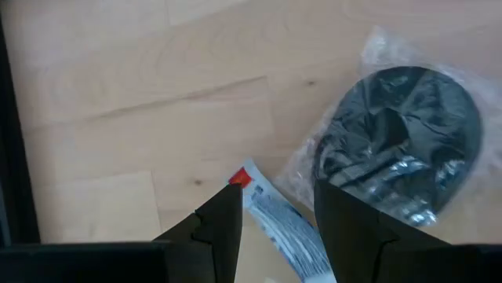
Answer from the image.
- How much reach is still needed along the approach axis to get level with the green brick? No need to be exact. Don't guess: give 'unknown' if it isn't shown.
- unknown
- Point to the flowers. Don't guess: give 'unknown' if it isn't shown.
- unknown
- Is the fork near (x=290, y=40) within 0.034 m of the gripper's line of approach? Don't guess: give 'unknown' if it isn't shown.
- unknown
